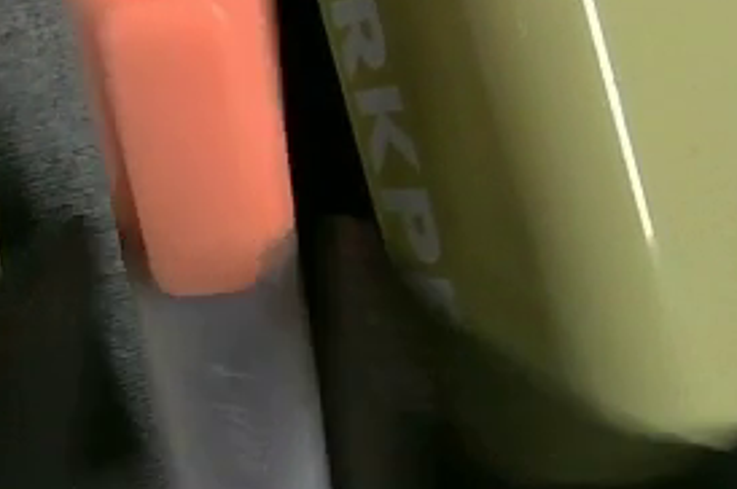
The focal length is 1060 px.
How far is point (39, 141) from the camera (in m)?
0.236
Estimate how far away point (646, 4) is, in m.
0.143
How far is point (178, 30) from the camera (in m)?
0.122
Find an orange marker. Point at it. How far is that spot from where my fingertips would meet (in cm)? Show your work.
Where the fingertips would meet: at (211, 243), depth ~ 14.9 cm
Orange marker: at (168, 1), depth ~ 12.1 cm
Forward = object depth - fingertip depth = 12.1 - 14.9 = -2.8 cm
Right of the fingertips ~ -0.4 cm
Down from the fingertips ~ -3.1 cm
Straight-line distance = sqrt(forward**2 + right**2 + down**2) = sqrt((-2.8)**2 + (-0.4)**2 + (-3.1)**2) = 4.2 cm
